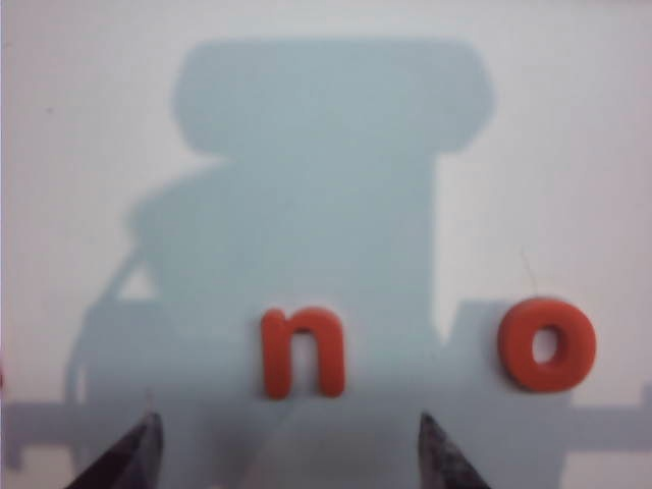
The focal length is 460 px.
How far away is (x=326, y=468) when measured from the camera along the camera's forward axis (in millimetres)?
132

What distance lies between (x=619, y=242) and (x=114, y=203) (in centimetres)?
13.9

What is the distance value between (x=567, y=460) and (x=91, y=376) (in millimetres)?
137

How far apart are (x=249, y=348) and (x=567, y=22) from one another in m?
0.123

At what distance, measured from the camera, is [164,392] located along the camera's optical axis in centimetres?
13.1

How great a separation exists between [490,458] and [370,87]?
109 millimetres

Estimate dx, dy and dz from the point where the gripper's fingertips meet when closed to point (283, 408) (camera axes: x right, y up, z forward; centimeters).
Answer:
(-0.5, -0.9, 3.5)

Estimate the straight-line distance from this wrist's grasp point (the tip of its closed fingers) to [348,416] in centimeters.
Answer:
4.0

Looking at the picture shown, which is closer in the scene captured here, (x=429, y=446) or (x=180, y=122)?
(x=429, y=446)

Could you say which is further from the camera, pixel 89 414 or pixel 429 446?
pixel 89 414

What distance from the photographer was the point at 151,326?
0.129 meters

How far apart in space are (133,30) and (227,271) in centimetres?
6.9

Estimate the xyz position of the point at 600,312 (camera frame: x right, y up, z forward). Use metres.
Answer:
(0.075, -0.019, 0.129)

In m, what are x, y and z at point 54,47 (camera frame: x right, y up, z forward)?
(-0.074, 0.052, 0.124)

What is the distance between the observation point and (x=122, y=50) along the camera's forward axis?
12.4 cm

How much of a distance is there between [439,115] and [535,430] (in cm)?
9.2

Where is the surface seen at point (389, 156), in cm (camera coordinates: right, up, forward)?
(1.6, 2.4, 12.6)

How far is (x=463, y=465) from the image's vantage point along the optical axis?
3.20 inches

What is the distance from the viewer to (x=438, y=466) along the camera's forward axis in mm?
81

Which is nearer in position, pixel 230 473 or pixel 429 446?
pixel 429 446

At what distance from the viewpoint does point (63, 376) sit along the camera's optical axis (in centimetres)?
13.0

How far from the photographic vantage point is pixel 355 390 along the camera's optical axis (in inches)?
5.14

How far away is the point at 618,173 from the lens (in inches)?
4.99

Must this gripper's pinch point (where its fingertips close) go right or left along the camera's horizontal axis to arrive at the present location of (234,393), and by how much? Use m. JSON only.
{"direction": "left", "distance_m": 0.018}

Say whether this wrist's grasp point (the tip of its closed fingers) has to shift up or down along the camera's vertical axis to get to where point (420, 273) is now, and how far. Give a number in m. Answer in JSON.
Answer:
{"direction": "up", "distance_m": 0.029}
